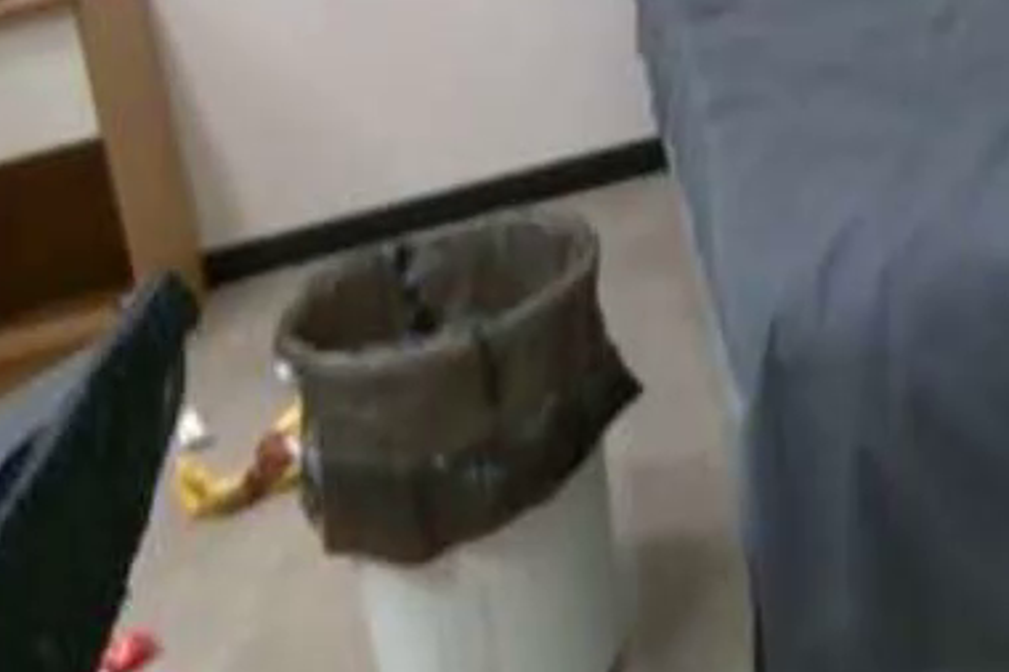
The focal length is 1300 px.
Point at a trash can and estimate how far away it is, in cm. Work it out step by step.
Pixel: (452, 362)
Edge pixels: (320, 532), (601, 452)
Apparent span = √((601 - 320)² + (532 - 452)²) = 292 px
Actual span ≈ 21.5 cm
Depth = focal length × actual span / apparent span = 1300 × 21.5 / 292 = 95.7 cm
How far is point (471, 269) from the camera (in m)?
1.108
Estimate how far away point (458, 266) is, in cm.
110.8
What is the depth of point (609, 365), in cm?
97.2
